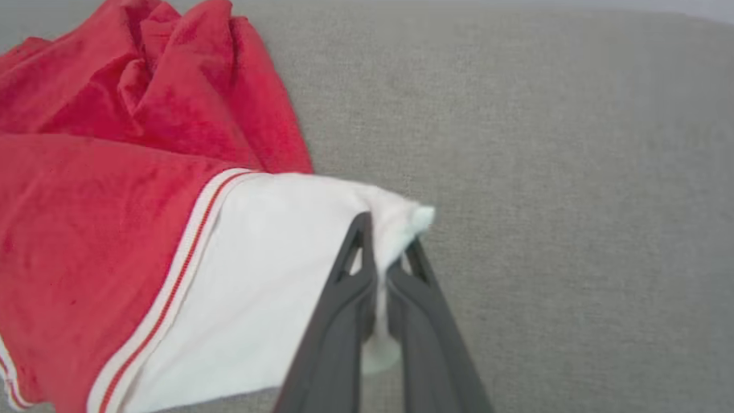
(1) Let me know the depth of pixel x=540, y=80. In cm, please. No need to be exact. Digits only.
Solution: 29
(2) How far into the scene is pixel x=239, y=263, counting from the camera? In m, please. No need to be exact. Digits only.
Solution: 0.14
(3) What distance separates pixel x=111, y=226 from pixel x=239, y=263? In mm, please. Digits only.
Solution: 75
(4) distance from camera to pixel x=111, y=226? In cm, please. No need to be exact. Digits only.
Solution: 17
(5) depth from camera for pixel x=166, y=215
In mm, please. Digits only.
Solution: 167
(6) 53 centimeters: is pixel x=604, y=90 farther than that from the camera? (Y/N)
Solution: N.
